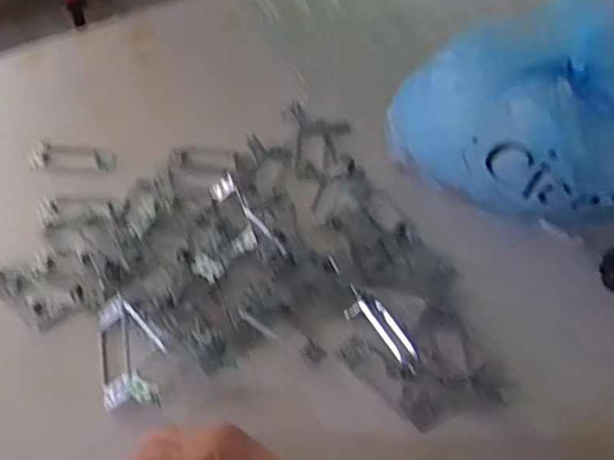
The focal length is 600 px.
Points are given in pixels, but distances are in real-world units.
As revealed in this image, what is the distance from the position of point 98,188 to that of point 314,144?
0.282 metres

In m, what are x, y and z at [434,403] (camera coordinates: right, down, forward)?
(0.118, 0.162, 0.574)

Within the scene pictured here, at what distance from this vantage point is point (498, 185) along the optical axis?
0.681 m

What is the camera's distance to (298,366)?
1.897 ft

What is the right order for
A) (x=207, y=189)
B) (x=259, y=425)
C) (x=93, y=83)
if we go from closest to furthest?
1. (x=259, y=425)
2. (x=207, y=189)
3. (x=93, y=83)

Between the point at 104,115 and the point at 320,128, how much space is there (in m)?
0.319

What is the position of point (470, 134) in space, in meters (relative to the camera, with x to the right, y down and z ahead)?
(0.176, -0.103, 0.665)

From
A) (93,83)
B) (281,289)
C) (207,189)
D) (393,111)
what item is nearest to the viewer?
(281,289)

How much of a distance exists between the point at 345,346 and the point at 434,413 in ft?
0.334

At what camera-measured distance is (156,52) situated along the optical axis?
3.050 feet

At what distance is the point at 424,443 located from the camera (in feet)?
1.819

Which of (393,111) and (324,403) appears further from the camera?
(393,111)

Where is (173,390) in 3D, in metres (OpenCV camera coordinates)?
(-0.127, 0.153, 0.565)

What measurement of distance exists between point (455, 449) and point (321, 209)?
29.5 centimetres

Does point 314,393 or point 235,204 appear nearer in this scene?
point 314,393

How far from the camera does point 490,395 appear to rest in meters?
0.576

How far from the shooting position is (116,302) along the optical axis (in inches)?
23.34

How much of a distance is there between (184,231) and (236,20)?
1.572 feet

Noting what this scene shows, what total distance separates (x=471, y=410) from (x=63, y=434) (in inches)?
15.52

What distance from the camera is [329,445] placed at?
55.3 centimetres

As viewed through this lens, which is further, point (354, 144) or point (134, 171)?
point (354, 144)

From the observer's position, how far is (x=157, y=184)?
0.723m

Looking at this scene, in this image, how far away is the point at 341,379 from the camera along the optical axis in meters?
0.576
